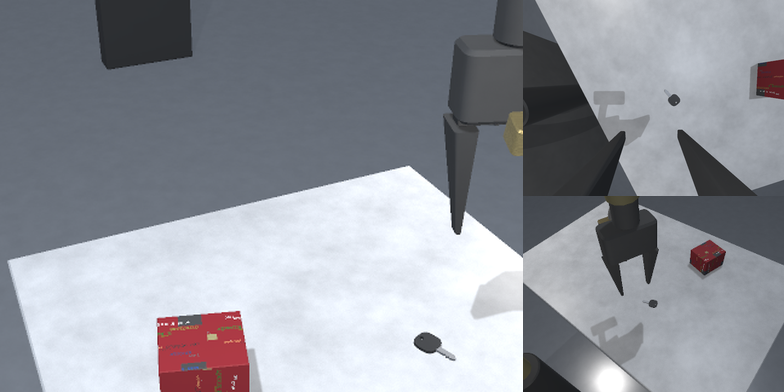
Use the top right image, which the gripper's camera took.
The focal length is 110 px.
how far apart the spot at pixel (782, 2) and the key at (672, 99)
28.0 cm

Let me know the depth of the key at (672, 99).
23.8 cm

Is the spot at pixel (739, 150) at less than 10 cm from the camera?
no

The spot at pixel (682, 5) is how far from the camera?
21.1 cm

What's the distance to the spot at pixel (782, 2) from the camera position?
21.0 cm

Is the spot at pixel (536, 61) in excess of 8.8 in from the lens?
yes

